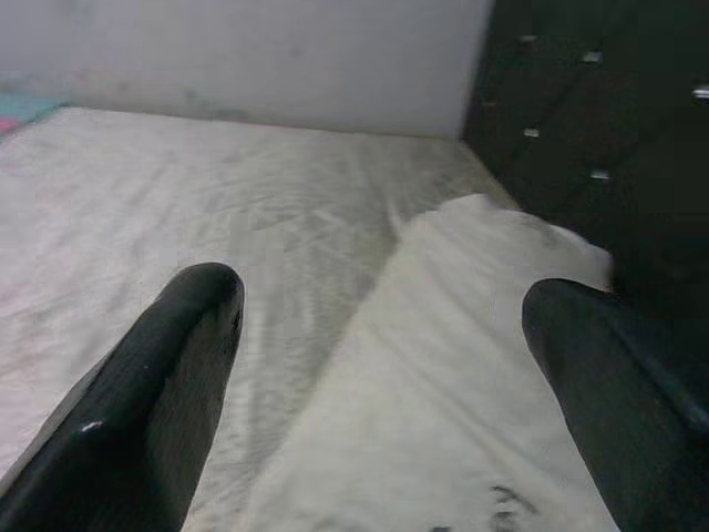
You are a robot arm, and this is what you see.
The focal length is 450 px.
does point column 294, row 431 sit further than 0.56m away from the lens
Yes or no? No.
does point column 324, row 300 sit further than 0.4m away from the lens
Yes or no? Yes.
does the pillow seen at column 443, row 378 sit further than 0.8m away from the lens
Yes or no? No.
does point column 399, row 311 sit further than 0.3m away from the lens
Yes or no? Yes.
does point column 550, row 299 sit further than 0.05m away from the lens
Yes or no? Yes.
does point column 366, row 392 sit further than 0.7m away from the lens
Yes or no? No.
